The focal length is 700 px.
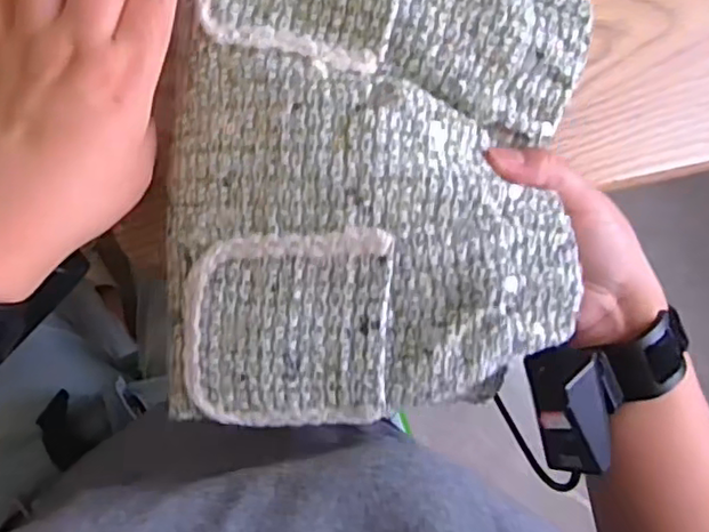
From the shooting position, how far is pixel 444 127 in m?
0.31

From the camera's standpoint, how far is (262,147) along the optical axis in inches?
11.81

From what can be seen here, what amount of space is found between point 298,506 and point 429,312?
9.9cm

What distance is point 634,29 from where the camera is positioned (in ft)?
1.37

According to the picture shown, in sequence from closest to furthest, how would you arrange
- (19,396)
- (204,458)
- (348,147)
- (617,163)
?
(348,147), (204,458), (617,163), (19,396)

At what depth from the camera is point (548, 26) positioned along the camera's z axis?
318 mm

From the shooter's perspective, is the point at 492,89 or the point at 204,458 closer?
the point at 492,89

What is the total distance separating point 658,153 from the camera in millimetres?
422

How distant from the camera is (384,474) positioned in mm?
286

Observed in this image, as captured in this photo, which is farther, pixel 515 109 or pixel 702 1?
pixel 702 1

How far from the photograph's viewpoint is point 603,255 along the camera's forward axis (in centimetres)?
34.1

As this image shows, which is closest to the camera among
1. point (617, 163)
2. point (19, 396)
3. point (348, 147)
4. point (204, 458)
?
point (348, 147)

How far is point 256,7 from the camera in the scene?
1.015 ft

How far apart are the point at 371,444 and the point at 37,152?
0.619 ft

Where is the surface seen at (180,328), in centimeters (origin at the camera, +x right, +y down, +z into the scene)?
(-7.9, 2.9, 31.3)

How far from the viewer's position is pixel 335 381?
0.31 m

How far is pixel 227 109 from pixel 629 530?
0.32 metres

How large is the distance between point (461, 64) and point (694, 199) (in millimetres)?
1091

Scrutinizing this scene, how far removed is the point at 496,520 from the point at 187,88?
0.745 feet

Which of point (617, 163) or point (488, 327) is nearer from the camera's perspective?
point (488, 327)

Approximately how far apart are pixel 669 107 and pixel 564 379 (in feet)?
0.64

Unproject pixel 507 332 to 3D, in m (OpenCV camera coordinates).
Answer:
(0.066, 0.029, 0.304)

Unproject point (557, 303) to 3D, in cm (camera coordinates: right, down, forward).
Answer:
(8.9, 1.7, 31.0)
